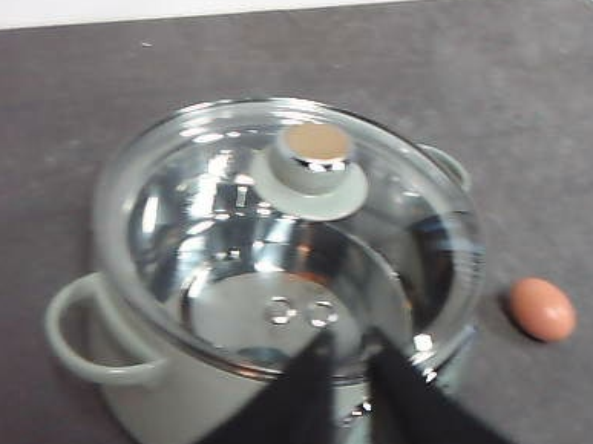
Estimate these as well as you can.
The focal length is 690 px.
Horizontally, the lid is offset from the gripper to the left.
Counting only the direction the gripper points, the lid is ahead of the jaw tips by 367mm.
